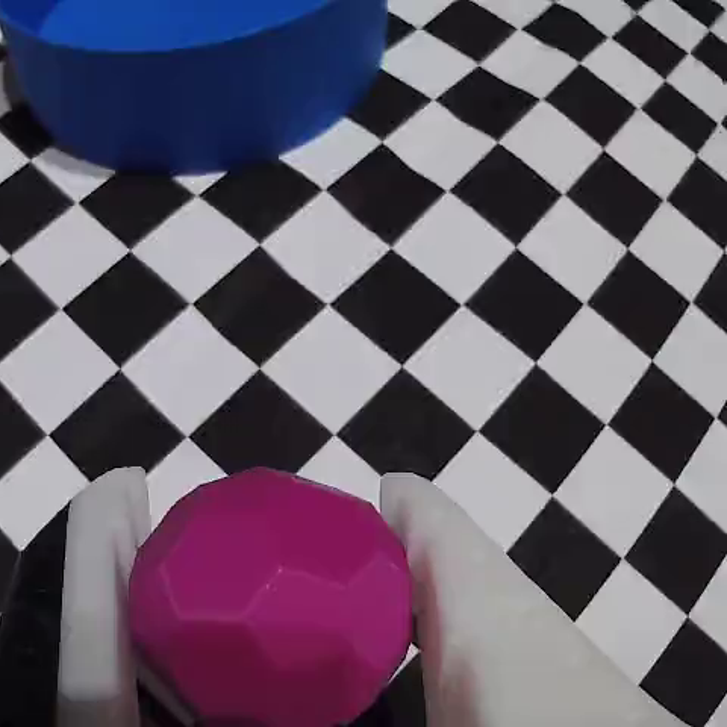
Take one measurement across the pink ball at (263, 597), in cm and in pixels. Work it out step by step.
Actual size ≈ 3.1 cm
Edges: (131, 597), (409, 597)
Size in pixels = 409 − 131 = 278 px
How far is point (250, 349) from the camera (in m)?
0.17
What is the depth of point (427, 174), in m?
0.19
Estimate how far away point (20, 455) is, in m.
0.16
